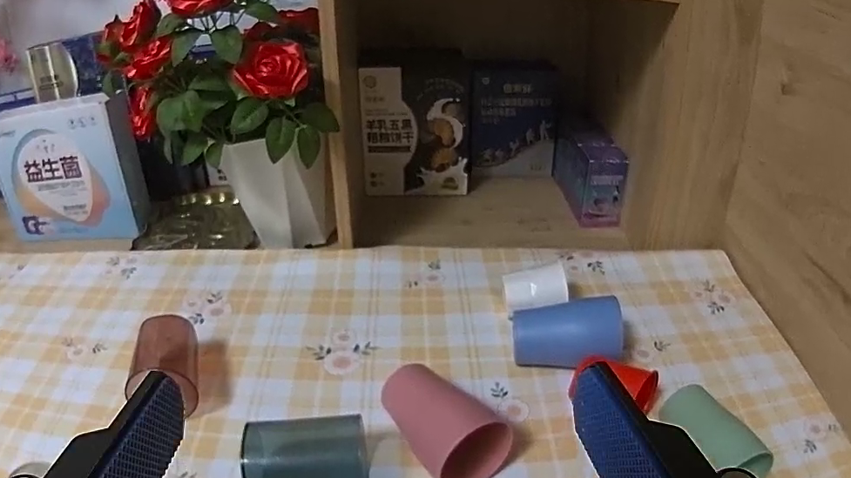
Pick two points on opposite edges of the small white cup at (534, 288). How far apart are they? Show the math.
Actual size ≈ 6.8 cm
Endpoints: (504, 296), (566, 280)
Size in the image = sqrt((566 - 504)^2 + (296 - 280)^2) = 64 px
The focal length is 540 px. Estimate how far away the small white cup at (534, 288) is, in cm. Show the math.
Depth = focal length * actual size / size in the image = 540 * 6.8 / 64 = 57.4 cm
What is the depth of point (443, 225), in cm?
81.3
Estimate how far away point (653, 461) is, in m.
0.076
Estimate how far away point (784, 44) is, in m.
0.474
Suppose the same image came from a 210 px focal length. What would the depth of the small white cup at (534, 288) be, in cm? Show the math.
Depth = focal length * actual size / size in the image = 210 * 6.8 / 64 = 22.3 cm
